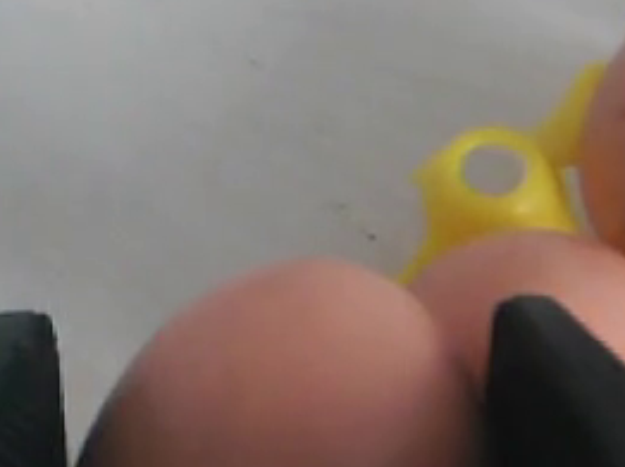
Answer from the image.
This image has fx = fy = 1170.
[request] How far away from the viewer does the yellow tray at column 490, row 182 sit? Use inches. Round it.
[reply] 7 in
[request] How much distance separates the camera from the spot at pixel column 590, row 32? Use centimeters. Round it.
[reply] 24 cm
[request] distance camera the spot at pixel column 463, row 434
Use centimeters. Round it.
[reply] 11 cm
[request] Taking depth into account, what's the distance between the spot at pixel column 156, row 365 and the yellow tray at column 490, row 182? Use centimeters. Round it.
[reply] 8 cm
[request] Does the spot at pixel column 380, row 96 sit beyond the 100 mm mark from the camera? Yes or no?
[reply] yes
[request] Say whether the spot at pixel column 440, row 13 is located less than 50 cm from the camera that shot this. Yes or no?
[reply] yes
